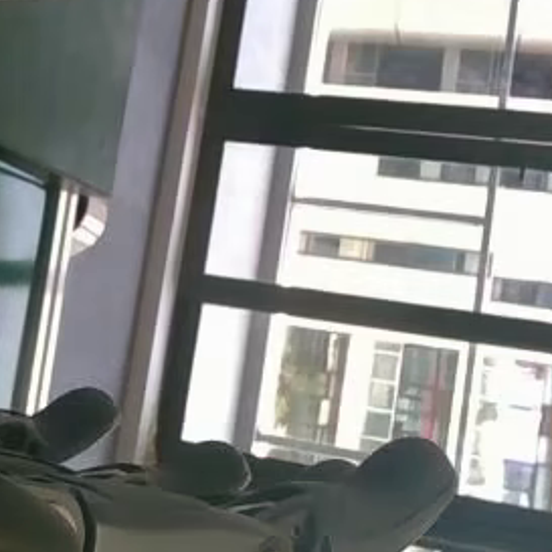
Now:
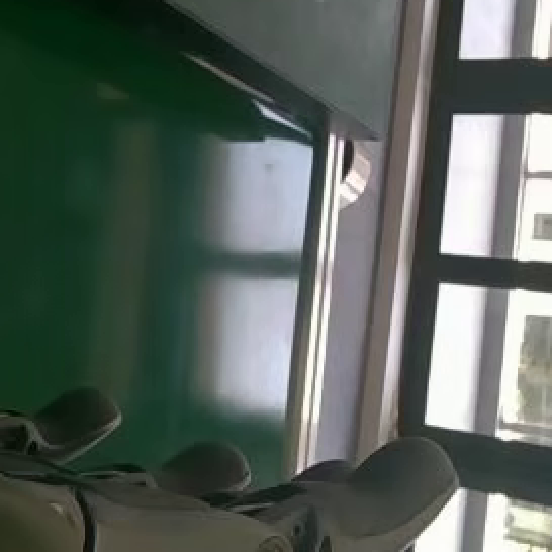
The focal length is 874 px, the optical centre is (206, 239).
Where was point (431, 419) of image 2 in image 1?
[188, 435]
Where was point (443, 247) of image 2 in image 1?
[208, 269]
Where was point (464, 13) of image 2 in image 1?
[240, 46]
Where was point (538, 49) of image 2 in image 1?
[312, 81]
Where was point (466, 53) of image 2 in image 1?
[241, 83]
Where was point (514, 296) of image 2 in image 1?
[275, 316]
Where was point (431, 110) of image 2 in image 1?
[204, 138]
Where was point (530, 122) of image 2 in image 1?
[299, 151]
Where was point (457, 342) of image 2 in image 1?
[220, 358]
